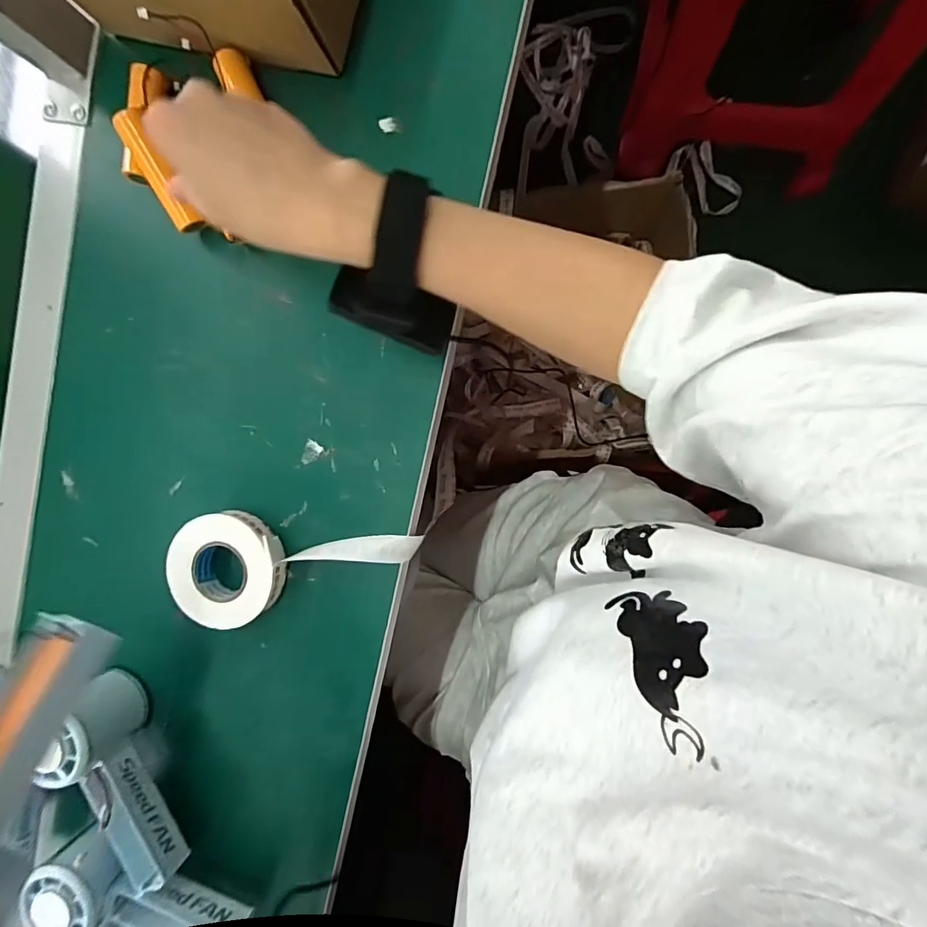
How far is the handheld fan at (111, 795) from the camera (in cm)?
34.7
